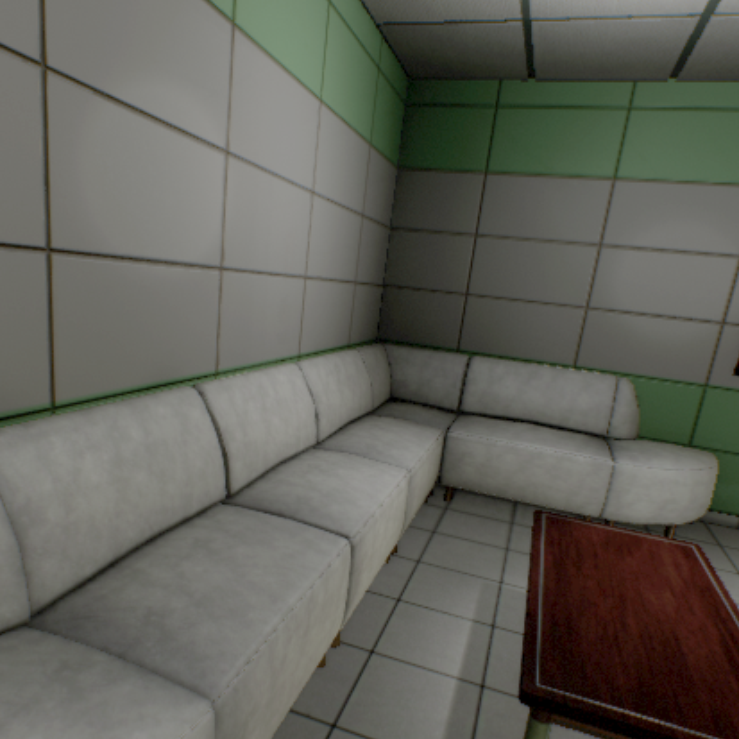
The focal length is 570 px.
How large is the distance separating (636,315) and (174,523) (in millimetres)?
4125

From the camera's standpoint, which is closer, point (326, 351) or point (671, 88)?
point (326, 351)

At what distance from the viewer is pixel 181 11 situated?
89.0 inches

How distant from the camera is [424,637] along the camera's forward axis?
2639 millimetres

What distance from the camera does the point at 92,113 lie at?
6.20 feet

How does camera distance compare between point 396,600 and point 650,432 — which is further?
point 650,432

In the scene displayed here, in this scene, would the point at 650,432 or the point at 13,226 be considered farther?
the point at 650,432

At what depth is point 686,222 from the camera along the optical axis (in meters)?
4.70

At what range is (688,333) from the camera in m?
4.76

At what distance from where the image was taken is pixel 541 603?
208cm

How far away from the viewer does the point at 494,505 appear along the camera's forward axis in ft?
15.0

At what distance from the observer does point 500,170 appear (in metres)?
5.05

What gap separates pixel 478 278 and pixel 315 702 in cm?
388

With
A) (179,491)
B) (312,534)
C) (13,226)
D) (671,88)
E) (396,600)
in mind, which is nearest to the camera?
(13,226)

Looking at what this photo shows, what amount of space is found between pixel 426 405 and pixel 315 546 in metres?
3.04

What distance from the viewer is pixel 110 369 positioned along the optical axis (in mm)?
2080

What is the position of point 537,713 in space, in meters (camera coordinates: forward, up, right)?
(1.63, -1.03, 0.50)

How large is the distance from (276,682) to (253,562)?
414 millimetres

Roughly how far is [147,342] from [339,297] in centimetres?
219

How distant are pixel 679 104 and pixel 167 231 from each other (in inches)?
162

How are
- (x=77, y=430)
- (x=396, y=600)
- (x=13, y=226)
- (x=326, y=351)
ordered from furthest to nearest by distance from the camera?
1. (x=326, y=351)
2. (x=396, y=600)
3. (x=77, y=430)
4. (x=13, y=226)

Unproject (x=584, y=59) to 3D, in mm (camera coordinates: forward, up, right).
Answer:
(4424, 2145, 1500)

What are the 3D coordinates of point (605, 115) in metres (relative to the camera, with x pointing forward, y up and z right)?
(4.80, 1.92, 1.81)
